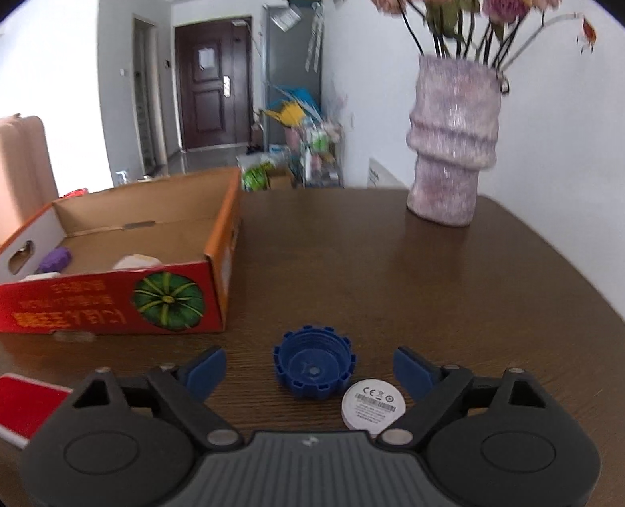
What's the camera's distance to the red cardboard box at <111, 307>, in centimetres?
Approx. 19.2 cm
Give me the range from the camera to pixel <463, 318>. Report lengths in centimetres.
Approx. 24.2 cm
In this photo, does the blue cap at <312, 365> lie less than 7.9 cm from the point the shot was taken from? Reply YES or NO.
NO
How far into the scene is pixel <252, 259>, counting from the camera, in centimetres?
Approx. 31.5 cm
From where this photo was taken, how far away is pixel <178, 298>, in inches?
Approx. 7.7 in
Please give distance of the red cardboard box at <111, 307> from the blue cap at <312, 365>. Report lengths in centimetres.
Approx. 16.2 cm
